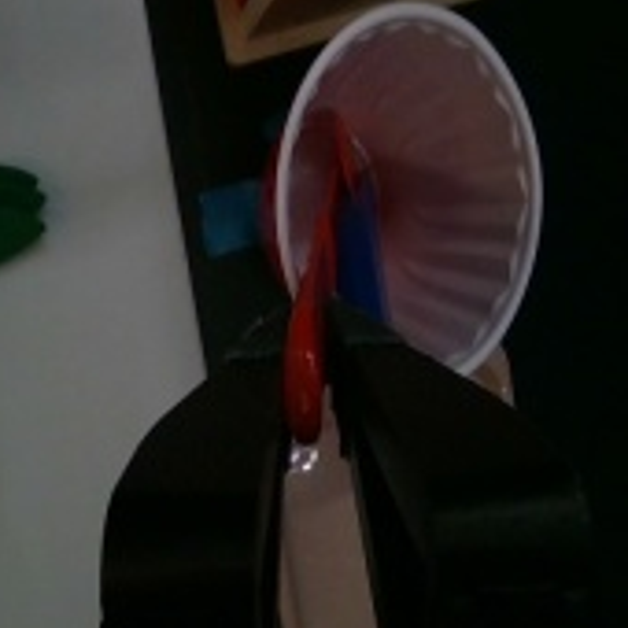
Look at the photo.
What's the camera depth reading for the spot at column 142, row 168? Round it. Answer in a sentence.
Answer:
The depth is 28 centimetres.
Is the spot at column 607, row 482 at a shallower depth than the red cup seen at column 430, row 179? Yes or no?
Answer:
no
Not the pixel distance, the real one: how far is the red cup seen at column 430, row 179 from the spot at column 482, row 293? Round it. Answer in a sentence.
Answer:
The distance is about 5 centimetres.
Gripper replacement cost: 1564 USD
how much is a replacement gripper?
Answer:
A replacement gripper costs 1564 USD.
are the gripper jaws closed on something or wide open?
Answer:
They're closed on a red item.
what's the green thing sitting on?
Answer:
It's on the white surface at the left.
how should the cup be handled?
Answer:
Gently, thin walls could crush
